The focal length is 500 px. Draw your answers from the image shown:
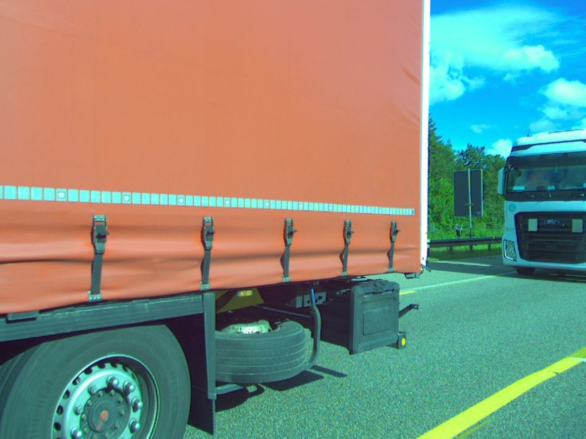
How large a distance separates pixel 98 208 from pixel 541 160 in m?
13.8

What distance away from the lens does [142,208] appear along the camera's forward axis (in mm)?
2681

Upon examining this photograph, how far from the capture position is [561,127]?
51.3ft

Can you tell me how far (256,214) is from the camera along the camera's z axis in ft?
11.4

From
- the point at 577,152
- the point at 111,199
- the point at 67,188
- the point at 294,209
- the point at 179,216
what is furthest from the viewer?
the point at 577,152

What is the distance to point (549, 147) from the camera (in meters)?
14.1

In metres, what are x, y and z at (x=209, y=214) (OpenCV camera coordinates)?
(-0.54, -0.03, 3.17)

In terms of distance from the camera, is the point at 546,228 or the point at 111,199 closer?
the point at 111,199

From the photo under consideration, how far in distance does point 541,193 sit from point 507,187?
1124 millimetres

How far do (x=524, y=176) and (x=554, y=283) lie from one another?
11.4 ft

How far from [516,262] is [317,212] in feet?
40.0

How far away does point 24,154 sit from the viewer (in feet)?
7.56

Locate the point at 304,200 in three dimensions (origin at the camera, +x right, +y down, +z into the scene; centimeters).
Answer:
(6, -11, 318)

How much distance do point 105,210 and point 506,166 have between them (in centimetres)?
1424

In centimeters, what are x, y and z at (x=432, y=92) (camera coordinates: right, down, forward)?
(119, -107, 465)

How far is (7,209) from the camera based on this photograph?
220cm

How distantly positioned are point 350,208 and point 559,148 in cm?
1222

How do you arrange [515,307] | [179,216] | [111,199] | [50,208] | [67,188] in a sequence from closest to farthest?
[67,188]
[111,199]
[50,208]
[179,216]
[515,307]

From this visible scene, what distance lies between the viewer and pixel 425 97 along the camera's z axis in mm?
4529

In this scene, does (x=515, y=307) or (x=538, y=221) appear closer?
(x=515, y=307)

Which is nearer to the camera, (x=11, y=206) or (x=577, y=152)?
(x=11, y=206)

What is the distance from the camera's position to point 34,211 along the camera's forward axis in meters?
2.35

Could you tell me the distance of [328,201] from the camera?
3.35 m
